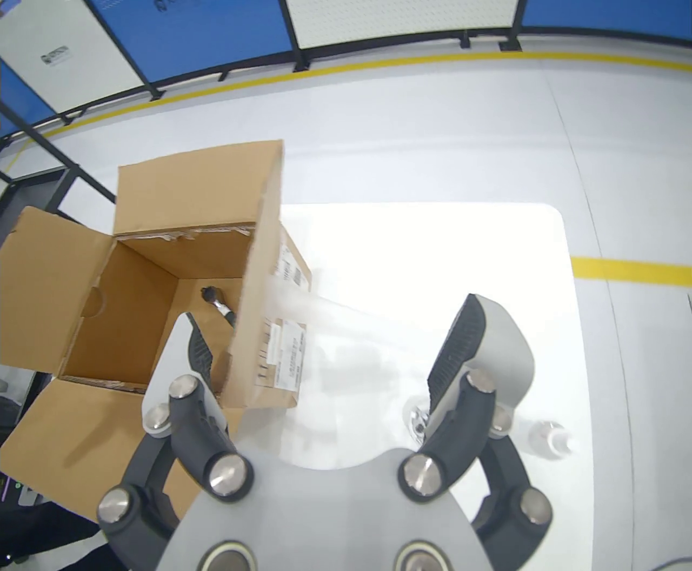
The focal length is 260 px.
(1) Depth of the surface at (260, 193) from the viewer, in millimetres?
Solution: About 358 millimetres.
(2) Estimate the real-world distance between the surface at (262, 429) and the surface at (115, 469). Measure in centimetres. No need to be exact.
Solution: About 20 centimetres.
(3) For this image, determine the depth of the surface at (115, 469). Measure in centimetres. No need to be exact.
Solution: About 24 centimetres.
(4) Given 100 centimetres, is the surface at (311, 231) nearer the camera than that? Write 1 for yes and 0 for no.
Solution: 1
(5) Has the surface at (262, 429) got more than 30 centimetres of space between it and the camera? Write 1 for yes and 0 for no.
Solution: 1
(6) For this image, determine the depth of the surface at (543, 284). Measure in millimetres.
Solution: About 398 millimetres.
